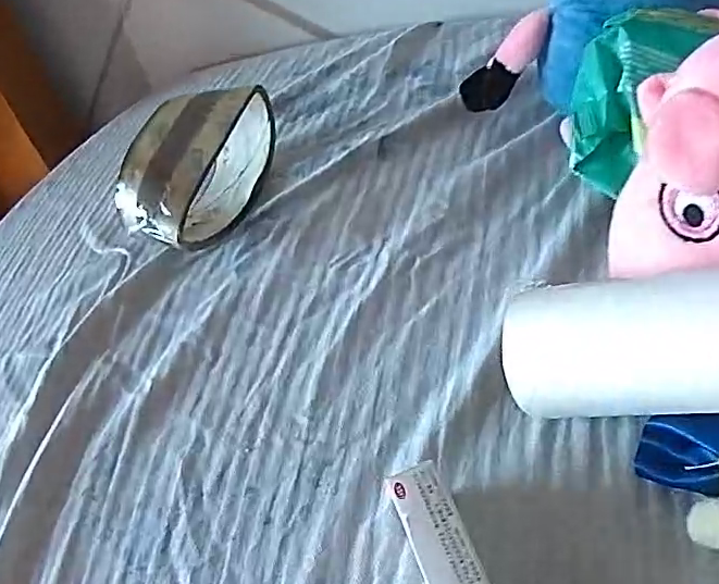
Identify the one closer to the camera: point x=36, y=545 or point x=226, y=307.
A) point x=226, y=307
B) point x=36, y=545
B)
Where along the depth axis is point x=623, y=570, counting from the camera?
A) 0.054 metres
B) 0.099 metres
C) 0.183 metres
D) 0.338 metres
C)
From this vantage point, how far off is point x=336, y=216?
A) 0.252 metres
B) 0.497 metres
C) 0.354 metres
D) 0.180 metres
C)
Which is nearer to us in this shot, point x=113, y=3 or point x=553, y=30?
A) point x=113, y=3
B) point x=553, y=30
B)
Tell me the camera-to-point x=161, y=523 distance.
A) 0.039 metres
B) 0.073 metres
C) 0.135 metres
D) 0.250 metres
D)
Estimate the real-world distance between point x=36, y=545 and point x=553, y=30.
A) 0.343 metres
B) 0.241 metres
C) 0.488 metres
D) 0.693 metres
A)
